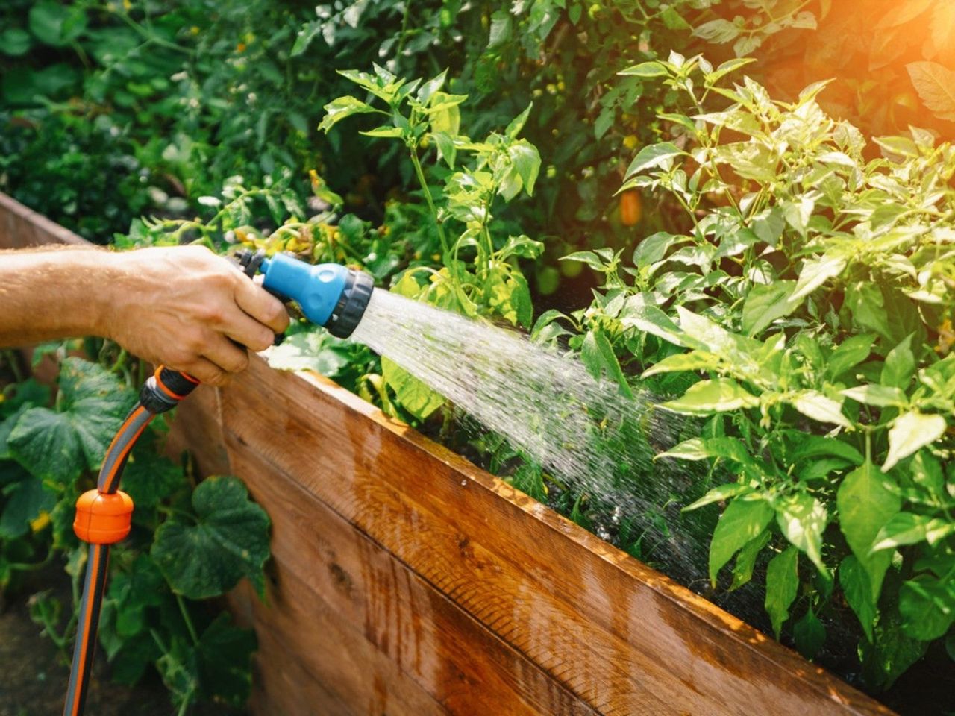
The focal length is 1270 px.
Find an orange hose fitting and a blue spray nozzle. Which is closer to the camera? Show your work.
Orange hose fitting: at (103, 517), depth: about 98.7 cm
Blue spray nozzle: at (319, 290), depth: about 87.0 cm
Compare the depths: 87.0 < 98.7
Answer: blue spray nozzle
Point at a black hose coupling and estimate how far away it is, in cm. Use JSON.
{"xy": [166, 389], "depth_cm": 94.6}
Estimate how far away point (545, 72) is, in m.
1.129
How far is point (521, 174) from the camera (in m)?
0.888
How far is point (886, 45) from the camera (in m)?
0.944
